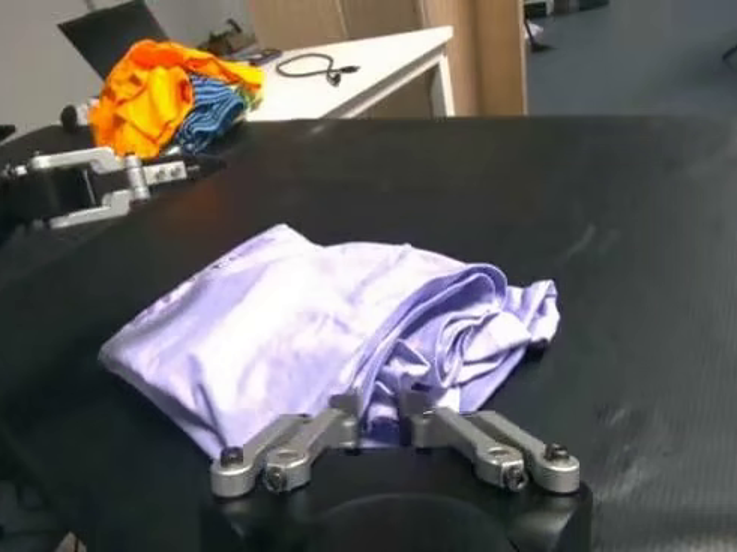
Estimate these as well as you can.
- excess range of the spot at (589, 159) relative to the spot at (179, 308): 12.5cm
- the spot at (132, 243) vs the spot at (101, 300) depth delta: 10.5cm
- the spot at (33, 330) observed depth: 48.3cm
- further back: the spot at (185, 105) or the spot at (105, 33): the spot at (105, 33)
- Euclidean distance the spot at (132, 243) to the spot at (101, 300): 12.5cm
